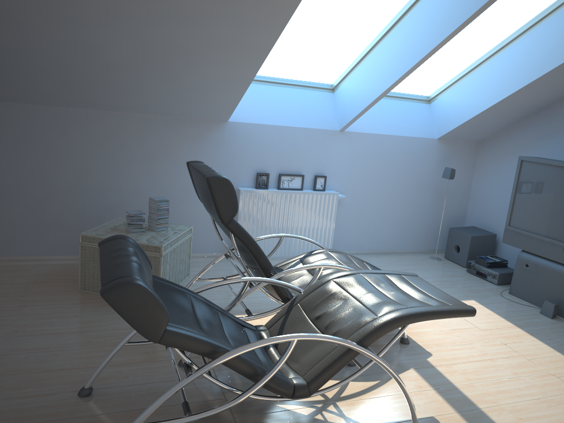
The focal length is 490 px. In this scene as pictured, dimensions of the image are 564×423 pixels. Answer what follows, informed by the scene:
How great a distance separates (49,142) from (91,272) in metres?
1.39

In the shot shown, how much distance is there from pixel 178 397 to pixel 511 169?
15.9ft

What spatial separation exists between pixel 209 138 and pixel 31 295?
2.25 meters

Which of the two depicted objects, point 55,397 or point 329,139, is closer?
point 55,397

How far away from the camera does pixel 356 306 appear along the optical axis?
278 cm

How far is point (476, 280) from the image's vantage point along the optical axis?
5559 millimetres

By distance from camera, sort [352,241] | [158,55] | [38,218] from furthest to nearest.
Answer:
1. [352,241]
2. [38,218]
3. [158,55]

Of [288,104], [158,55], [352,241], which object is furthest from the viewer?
[352,241]

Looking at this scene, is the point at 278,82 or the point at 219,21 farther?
the point at 278,82

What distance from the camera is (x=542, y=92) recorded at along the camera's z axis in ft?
16.7

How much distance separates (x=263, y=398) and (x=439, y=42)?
125 inches

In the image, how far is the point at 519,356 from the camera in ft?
12.4

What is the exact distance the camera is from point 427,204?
20.8 ft

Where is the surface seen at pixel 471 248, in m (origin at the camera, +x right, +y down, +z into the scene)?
(2.30, 0.45, 5.93)

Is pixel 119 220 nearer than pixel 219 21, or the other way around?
pixel 219 21

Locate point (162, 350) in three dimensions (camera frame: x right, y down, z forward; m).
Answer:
(-0.82, 0.95, 3.35)

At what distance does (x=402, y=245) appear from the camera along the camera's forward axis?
250 inches

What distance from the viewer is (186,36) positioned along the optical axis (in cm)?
367

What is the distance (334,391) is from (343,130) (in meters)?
3.35

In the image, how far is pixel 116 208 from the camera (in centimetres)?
496

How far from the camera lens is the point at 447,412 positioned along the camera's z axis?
2.95m

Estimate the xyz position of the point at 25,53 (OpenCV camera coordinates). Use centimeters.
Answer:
(-195, -120, 371)

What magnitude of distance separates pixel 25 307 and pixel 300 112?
3369 mm
